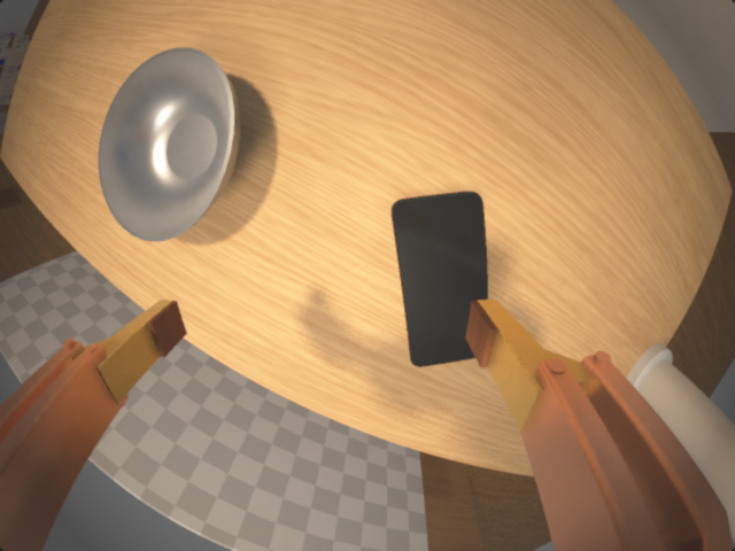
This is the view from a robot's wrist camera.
Depth of the bowl at column 169, row 144 from the viewer? Roughly is fine. Answer: 0.19m
Depth of the phone at column 440, row 271 from the viewer? Roughly is fine. Answer: 0.21m
Depth of the surface at column 61, row 315 from the viewer? Roughly is fine. Answer: 0.39m
Depth of the surface at column 264, row 328 from the viewer? Roughly is fine. Answer: 0.24m
Depth of the surface at column 164, row 474 from the viewer? Roughly is fine. Answer: 0.32m
Depth of the surface at column 465, row 300 from the viewer? Roughly is fine. Answer: 0.21m
The surface at column 557, row 324 nearer to the lens than the surface at column 458, row 526? Yes or no? Answer: yes
